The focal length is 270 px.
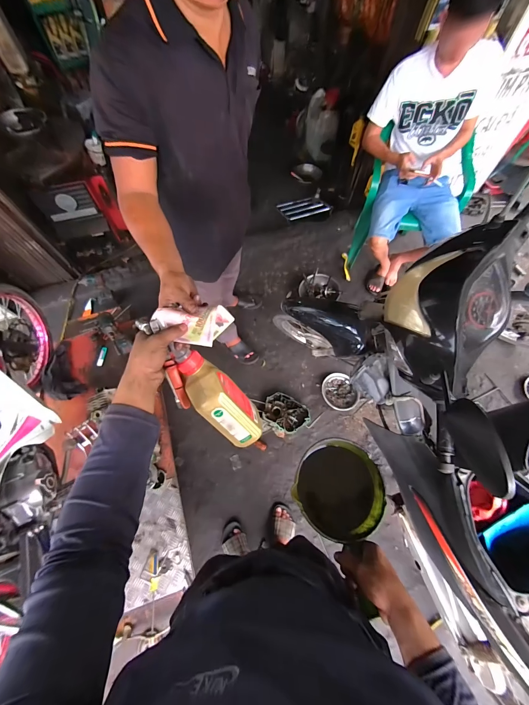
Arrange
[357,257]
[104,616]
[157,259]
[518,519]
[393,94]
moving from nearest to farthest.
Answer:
[104,616] < [157,259] < [518,519] < [393,94] < [357,257]

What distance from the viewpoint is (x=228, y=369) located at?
1586 millimetres

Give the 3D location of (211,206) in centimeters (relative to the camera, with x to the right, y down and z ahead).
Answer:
(-15.0, -41.2, 77.1)

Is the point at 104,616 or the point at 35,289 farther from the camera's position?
the point at 35,289

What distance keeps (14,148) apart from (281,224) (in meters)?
1.691

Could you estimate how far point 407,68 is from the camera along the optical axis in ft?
4.022

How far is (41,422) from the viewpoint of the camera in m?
1.059

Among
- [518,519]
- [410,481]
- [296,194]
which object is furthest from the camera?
[296,194]

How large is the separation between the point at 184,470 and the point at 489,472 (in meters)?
1.304

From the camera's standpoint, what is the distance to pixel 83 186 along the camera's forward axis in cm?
179.4

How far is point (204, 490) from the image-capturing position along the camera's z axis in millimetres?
1354

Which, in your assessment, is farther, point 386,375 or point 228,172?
point 386,375

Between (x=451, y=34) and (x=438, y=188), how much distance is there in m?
0.553

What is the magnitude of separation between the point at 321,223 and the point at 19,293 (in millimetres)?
1995

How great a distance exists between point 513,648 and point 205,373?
916mm

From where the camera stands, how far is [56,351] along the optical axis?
4.869ft

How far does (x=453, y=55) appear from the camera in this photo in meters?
1.074

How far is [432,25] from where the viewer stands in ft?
4.057

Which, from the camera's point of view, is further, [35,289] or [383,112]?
[35,289]

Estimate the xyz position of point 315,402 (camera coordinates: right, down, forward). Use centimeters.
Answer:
(29.1, 28.8, 155.9)

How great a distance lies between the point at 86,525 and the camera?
1.060 feet

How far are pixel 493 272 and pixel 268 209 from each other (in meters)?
2.042

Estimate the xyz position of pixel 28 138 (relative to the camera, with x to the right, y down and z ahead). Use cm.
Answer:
(-134.3, -122.1, 155.7)
